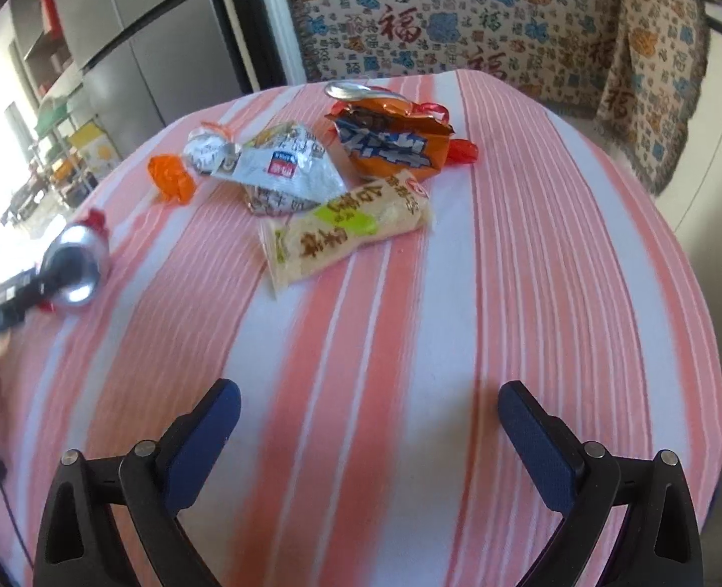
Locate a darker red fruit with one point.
I can't answer that: there isn't a darker red fruit in the photo.
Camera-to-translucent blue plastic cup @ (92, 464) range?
No translucent blue plastic cup in view, so I can't say.
Give the depth of the yellow packet @ (349, 228) relative to the camera.
14.3 centimeters
Less than 9 centimeters between the lens and the orange snack bag @ (394, 143)? (yes/no)
No
